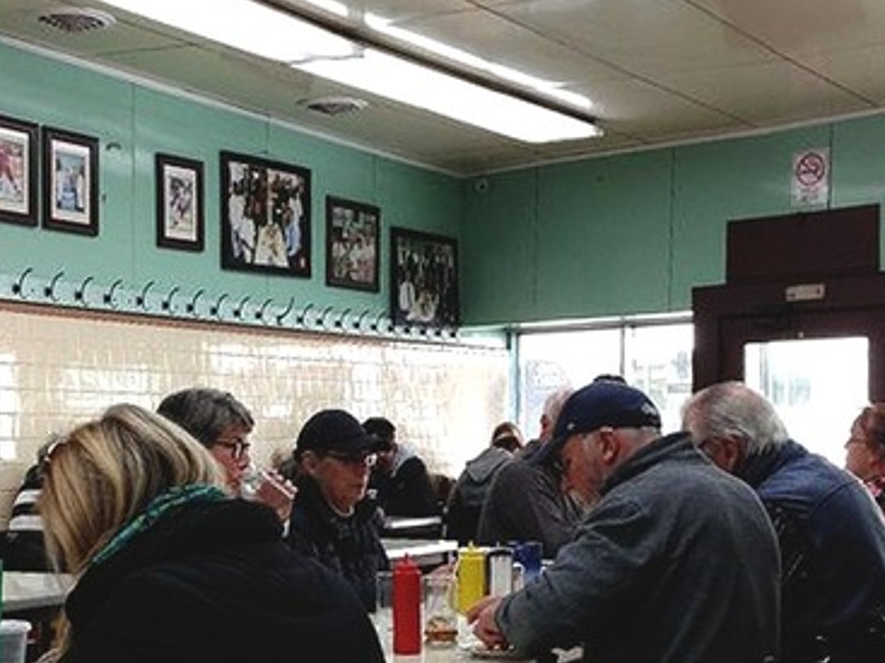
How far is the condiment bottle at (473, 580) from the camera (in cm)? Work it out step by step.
Edges: (470, 546), (470, 613)
Actual size ≈ 18.2 cm
Size in pixels = 613 - 546 = 67 px
Focal length ≈ 1550 px
Depth = focal length × actual size / size in pixels = 1550 × 18.2 / 67 = 421.0 cm
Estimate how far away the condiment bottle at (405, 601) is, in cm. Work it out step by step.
Edges: (406, 557), (406, 656)
Actual size ≈ 22.9 cm
Size in pixels = 656 - 557 = 99 px
Depth = focal length × actual size / size in pixels = 1550 × 22.9 / 99 = 358.5 cm
